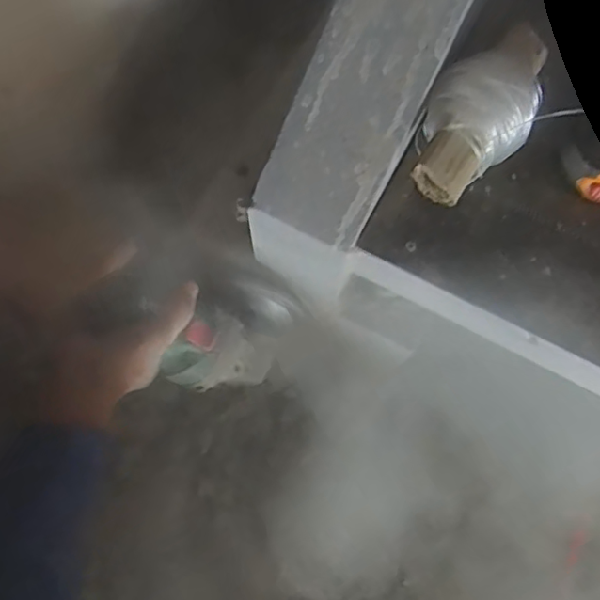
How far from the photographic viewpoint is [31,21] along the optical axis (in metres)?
0.46

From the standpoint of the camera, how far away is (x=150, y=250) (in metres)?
0.49

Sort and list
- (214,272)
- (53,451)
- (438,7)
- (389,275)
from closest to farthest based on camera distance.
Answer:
(438,7) < (389,275) < (214,272) < (53,451)

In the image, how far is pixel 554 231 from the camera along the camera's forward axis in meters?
0.45

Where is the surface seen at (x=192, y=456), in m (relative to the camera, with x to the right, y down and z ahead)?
(-0.111, 0.162, 0.614)

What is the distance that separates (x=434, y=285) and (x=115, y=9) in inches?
15.53

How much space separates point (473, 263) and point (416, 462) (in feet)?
0.87

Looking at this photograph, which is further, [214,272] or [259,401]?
[259,401]

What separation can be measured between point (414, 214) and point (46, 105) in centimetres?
34.5

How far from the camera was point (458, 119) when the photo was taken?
1.332ft

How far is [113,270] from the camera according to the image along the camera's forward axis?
1.521ft

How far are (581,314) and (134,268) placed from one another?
0.34 m

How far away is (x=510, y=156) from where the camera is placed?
1.427ft

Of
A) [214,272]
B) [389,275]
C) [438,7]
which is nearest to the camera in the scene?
[438,7]

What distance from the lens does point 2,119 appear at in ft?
1.71

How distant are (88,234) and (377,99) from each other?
0.23 meters

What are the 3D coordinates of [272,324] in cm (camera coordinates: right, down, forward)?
(-2.6, 2.3, 54.9)

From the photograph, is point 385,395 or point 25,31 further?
point 385,395

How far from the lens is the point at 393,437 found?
0.62m

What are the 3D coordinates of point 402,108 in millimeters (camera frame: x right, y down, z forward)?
(71, -132, 410)

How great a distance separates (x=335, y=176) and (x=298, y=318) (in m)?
0.17

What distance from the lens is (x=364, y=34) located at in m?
0.41

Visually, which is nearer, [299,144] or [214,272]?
[299,144]
